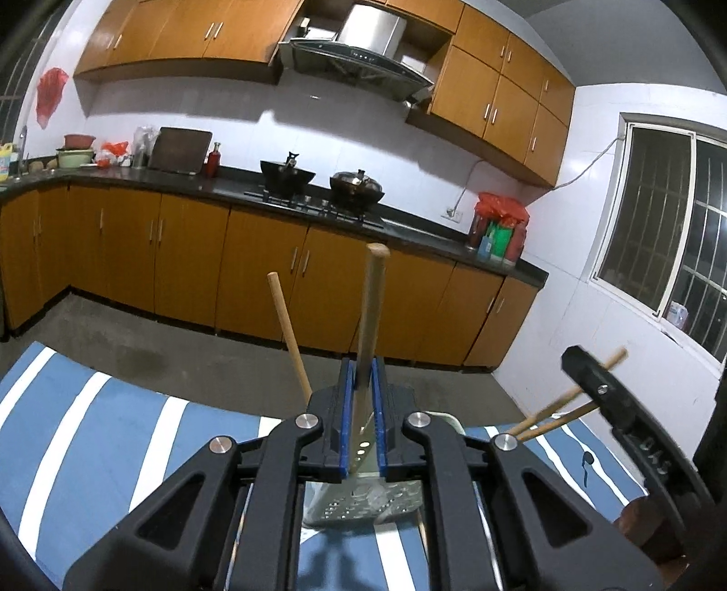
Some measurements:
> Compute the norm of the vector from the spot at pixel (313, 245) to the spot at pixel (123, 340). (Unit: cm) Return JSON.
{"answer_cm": 112.8}
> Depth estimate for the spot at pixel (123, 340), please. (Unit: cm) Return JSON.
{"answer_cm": 103.8}
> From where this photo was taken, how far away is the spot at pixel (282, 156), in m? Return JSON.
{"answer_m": 1.562}
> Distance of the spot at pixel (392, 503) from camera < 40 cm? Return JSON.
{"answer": true}
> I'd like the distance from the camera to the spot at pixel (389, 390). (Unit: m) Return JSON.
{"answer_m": 0.096}
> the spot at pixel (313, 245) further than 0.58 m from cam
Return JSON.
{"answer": true}
